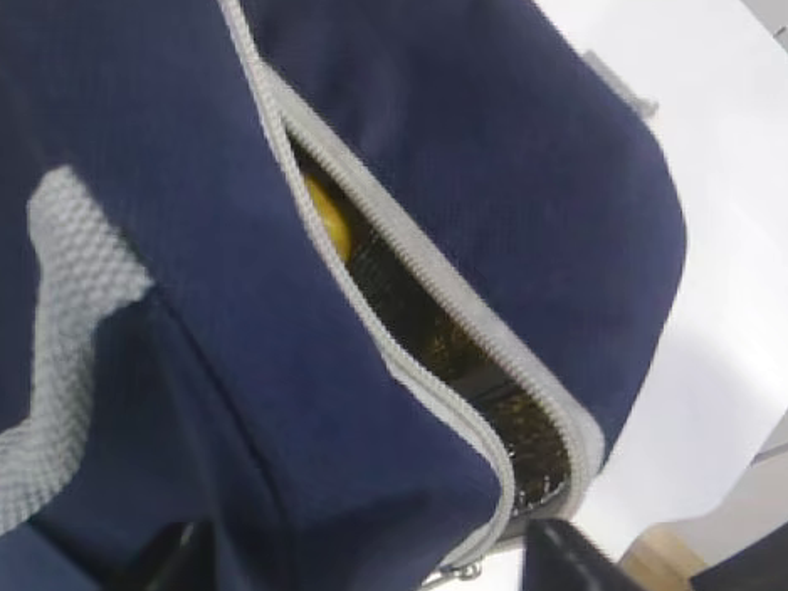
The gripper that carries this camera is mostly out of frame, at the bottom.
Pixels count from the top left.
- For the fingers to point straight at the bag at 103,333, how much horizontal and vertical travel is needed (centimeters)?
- 3.5 centimeters to the left, 3.8 centimeters up
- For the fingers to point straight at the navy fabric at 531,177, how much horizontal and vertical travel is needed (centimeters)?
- 3.3 centimeters to the right, 4.7 centimeters up
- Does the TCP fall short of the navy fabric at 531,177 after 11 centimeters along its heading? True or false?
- false
